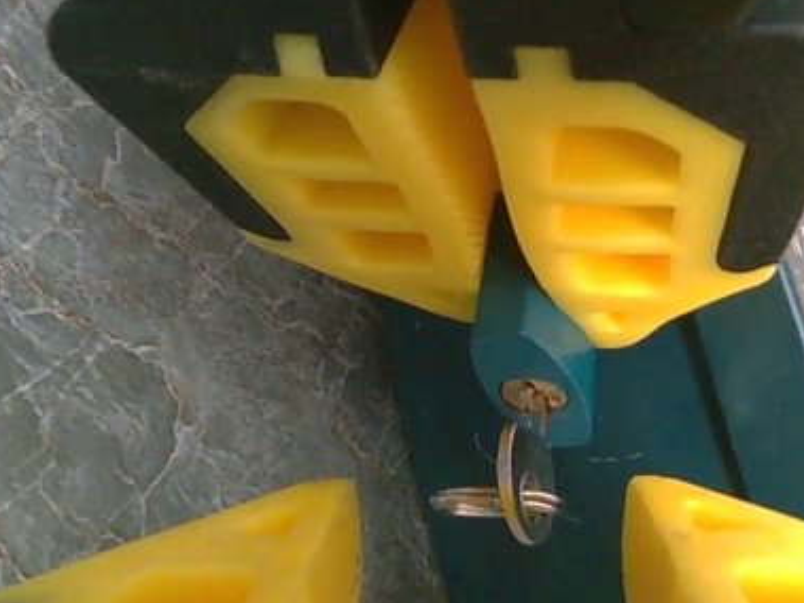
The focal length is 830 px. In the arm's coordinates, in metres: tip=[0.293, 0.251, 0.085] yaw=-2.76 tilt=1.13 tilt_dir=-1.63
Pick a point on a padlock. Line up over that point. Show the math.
Padlock: at (522, 336)
Going straight down, the gripper lands at: (209, 564)
Error right in the picture ≈ -0.006 m, after correcting for the viewing angle (in raw pixels, the point is right of the landing spot)
Error up in the picture ≈ 0.017 m
Picture right, in the arm's axes = (cos(yaw), sin(yaw)) = (cos(-2.76), sin(-2.76)) = (-0.928, -0.372)
Picture up, in the arm's axes = (-sin(yaw), cos(yaw)) = (0.372, -0.928)
Move = error right · picture right + error up · picture up = -0.006 · (-0.928, -0.372) + 0.017 · (0.372, -0.928) = (0.012, -0.014) m
Target = tip + move = (0.293, 0.251) + (0.012, -0.014) = (0.305, 0.237) m
Length of the move = √(0.012² + (-0.014)²) = 0.018 m
Lined up to begin with (within 0.02 m)? 0.018 < 0.02, so yes
